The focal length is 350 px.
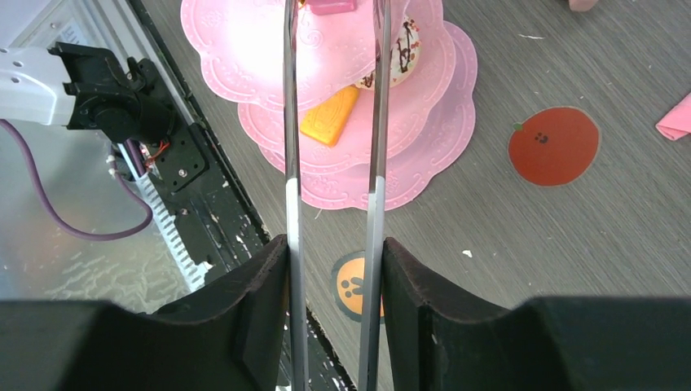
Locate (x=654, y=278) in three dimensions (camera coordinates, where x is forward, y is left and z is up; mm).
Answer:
(334, -300, -75)

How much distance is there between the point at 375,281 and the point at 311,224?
0.31 metres

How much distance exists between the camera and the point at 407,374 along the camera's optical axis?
8.3cm

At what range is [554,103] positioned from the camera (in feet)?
1.20

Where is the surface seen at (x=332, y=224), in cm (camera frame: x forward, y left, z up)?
(42.6, 1.0, -3.0)

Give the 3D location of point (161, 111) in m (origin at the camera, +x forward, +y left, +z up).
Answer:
(0.461, 0.236, 0.117)

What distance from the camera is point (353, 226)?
41.9 centimetres

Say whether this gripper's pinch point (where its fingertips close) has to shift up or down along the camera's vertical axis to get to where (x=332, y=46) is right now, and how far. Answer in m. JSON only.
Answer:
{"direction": "up", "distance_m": 0.110}

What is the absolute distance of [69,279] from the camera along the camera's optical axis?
0.54m

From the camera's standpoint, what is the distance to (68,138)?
55.3 centimetres

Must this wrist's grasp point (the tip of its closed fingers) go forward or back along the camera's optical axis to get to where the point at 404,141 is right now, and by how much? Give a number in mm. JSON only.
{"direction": "forward", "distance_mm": 138}

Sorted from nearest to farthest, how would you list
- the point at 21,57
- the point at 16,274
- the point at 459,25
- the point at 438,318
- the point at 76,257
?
1. the point at 438,318
2. the point at 21,57
3. the point at 459,25
4. the point at 76,257
5. the point at 16,274

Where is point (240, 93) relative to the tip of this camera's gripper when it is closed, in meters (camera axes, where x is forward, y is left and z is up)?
(0.075, 0.061, 0.086)

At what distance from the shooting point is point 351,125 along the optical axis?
312 millimetres

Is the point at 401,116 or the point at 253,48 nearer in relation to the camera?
the point at 253,48

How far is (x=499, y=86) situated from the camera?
380mm

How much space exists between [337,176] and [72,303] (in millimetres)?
383

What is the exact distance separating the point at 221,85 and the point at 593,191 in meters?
0.36

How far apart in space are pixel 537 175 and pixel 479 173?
5.7 centimetres

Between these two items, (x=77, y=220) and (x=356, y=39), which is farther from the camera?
(x=77, y=220)

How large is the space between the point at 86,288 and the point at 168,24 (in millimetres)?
413

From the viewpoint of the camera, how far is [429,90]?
28.8 centimetres

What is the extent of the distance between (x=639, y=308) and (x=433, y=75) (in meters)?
0.28

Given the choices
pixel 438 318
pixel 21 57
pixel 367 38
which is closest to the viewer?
pixel 438 318

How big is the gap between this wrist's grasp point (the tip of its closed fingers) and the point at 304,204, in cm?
29.2

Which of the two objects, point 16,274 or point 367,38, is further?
point 16,274

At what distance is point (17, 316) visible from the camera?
0.03 meters
